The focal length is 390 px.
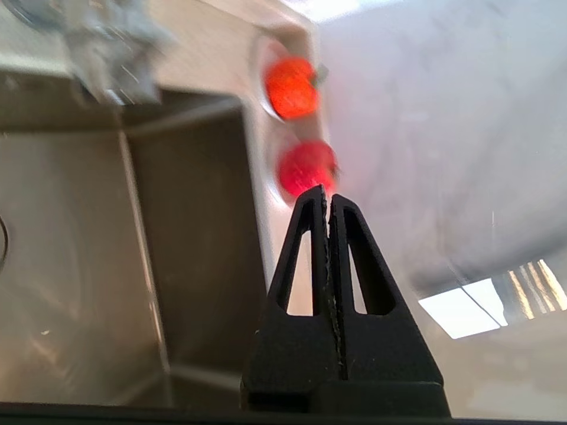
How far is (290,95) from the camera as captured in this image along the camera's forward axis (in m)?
0.508

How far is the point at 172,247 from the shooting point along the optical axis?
1.868 feet

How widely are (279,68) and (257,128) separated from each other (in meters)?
0.089

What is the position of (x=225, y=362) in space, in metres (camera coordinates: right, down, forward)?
(-0.086, 0.223, 0.566)

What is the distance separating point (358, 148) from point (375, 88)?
0.273 feet

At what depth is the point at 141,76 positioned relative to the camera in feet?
0.821

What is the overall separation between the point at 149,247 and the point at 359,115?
36.8cm

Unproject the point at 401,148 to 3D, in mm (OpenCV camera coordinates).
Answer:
(160, -87, 524)

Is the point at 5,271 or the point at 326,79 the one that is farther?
the point at 326,79

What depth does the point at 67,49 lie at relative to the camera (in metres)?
0.286

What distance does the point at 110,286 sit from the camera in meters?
0.531

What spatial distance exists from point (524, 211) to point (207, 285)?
0.430m

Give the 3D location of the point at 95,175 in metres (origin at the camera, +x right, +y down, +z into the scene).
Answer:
(-0.254, -0.051, 0.523)

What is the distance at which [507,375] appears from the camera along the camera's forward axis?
509 millimetres

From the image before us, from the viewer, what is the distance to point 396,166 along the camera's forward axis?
53.0cm

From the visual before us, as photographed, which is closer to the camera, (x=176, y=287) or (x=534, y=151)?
(x=534, y=151)

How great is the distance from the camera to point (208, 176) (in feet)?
1.727

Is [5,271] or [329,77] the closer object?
[5,271]

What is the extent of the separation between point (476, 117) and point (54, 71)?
451 millimetres

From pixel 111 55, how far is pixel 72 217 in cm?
31.3

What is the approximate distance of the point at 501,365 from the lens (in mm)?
511
